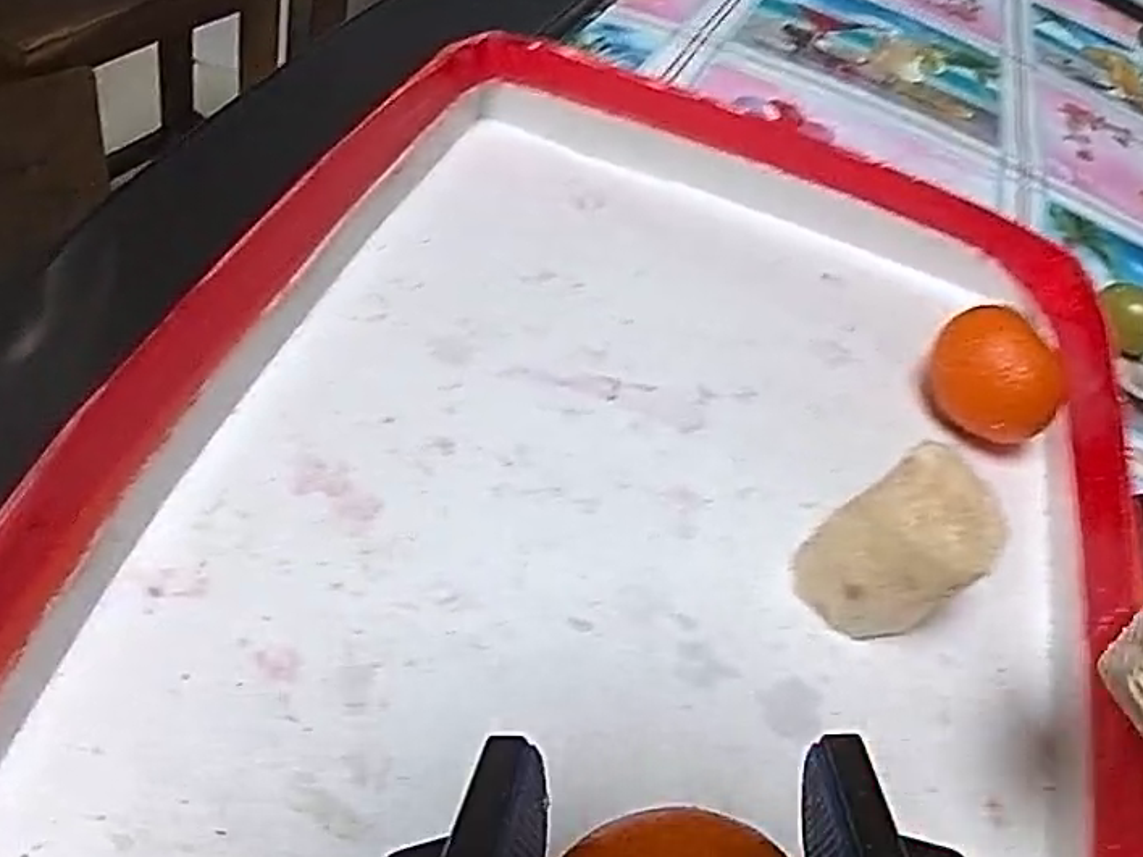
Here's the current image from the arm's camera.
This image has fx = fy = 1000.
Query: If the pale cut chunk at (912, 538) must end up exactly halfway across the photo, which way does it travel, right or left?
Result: Left.
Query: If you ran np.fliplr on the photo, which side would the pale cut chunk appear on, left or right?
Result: Left.
